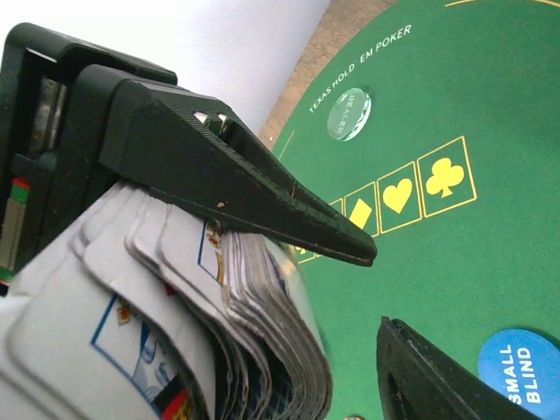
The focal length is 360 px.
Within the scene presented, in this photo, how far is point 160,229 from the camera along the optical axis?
0.250 ft

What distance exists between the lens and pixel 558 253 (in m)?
0.205

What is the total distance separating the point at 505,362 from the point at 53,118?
0.817 feet

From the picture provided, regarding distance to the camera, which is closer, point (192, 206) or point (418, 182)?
point (192, 206)

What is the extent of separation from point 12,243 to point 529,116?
0.290 metres

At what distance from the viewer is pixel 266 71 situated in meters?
0.639

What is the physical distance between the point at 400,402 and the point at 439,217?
215mm

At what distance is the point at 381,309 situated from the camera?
0.298 meters

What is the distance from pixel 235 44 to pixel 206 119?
21.57 inches

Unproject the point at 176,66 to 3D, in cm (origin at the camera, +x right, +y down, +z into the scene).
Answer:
(-17.2, -23.8, 59.0)

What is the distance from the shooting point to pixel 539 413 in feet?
0.621

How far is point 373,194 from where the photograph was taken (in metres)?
0.344

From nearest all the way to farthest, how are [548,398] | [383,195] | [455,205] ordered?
[548,398] → [455,205] → [383,195]

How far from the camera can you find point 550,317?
0.654 ft

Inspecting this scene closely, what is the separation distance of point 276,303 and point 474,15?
1.112ft

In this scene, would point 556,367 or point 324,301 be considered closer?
point 556,367

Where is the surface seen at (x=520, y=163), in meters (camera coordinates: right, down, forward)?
(0.159, -0.031, 0.236)

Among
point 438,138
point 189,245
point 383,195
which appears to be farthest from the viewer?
point 383,195

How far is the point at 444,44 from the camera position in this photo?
1.052ft

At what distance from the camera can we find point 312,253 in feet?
1.310

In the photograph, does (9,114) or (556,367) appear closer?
(9,114)

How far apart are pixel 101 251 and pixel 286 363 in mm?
40

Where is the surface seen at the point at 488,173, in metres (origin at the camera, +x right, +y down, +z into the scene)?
(0.148, -0.026, 0.253)
